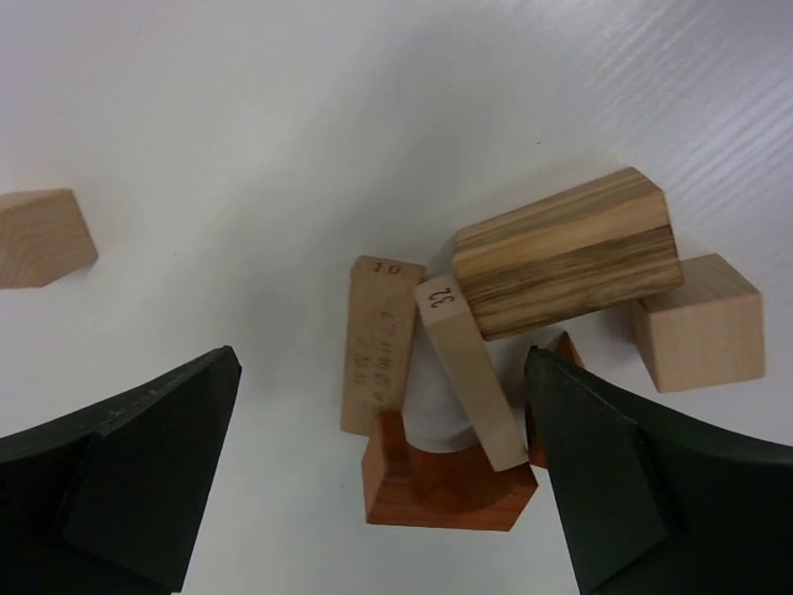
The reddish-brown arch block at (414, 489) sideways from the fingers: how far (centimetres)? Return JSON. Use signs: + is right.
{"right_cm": 1.1}
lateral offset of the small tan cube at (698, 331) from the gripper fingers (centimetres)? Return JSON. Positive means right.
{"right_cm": 9.3}
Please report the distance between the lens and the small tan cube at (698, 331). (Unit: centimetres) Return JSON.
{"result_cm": 14.0}
